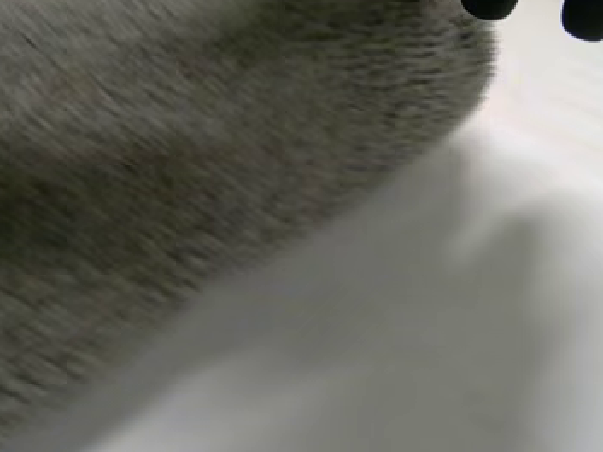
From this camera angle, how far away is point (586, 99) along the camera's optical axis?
1.003ft

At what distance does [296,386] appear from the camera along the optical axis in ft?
0.432

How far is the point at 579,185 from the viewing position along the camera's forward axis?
232mm

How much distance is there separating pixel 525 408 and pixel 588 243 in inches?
3.12

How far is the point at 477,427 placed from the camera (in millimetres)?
133

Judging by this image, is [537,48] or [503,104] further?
[537,48]

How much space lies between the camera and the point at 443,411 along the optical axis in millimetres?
135

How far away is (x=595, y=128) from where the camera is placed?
0.279 m

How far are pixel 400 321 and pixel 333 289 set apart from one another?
0.056 ft

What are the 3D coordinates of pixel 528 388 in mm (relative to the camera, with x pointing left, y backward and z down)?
(-49, -146, 35)

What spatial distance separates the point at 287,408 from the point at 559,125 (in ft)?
0.639

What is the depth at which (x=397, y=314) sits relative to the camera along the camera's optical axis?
0.156 metres

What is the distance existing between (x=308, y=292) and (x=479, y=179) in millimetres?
91

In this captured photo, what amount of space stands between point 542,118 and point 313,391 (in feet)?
0.618

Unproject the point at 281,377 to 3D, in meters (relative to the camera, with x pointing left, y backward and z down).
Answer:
(0.004, -0.133, 0.030)

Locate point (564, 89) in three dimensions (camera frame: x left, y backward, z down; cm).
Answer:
(-11.9, -31.0, -6.2)

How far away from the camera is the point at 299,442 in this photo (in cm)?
12.1

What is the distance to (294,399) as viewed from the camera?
129 mm
